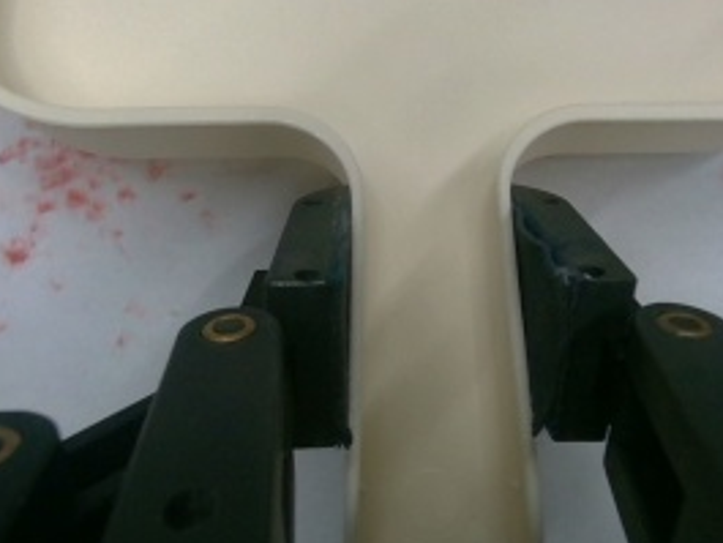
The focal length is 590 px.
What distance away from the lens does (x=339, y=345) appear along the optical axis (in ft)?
0.258

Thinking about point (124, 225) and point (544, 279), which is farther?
point (124, 225)

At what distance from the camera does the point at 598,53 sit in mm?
114

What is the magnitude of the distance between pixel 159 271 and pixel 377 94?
0.057 metres

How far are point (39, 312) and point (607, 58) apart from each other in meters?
0.125

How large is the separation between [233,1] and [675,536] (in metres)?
0.117

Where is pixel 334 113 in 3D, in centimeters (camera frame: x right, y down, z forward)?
(-0.5, -3.0, 11.3)

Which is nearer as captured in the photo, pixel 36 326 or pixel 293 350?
pixel 293 350

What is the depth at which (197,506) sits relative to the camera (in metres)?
0.052

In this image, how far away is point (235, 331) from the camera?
7.5cm

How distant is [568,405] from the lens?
79 mm

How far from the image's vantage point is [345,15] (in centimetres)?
11.8

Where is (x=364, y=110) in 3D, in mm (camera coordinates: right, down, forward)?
(1, -31, 113)

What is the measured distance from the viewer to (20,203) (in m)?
0.130

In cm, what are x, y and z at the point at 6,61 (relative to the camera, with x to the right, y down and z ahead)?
(-6.6, -3.9, 11.3)

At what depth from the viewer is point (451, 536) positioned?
0.097 metres

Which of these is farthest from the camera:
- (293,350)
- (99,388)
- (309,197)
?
(99,388)

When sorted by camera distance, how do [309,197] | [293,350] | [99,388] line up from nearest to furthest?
[293,350], [309,197], [99,388]

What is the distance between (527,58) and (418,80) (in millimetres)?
22

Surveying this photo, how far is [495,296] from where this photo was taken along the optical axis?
10.2cm

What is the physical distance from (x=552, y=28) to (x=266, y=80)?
0.057 metres

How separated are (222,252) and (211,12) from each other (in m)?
0.048

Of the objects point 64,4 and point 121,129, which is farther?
point 64,4
